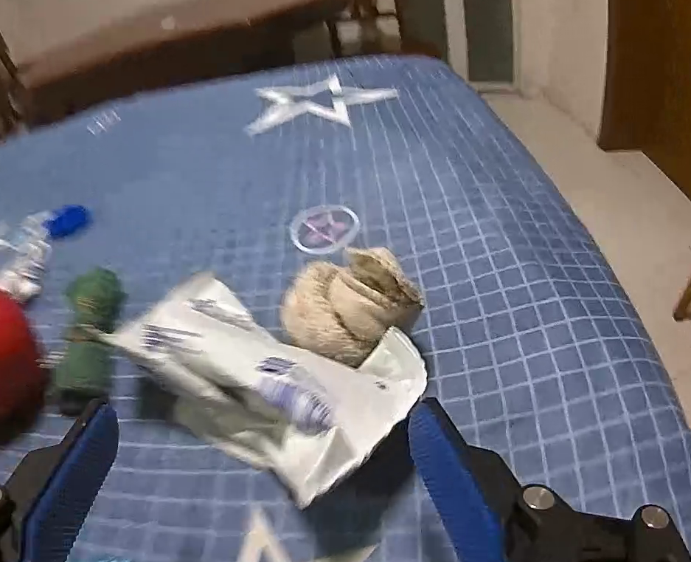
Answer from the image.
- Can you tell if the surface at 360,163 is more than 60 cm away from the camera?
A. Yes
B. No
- B. No
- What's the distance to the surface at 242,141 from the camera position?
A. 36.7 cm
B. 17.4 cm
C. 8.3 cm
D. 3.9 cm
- A. 36.7 cm
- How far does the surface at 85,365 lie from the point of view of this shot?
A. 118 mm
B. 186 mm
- B. 186 mm
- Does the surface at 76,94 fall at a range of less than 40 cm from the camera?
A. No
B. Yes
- A. No
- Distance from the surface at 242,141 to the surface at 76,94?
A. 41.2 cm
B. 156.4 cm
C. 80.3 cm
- C. 80.3 cm
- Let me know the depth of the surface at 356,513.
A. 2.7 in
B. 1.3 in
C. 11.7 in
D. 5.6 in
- D. 5.6 in
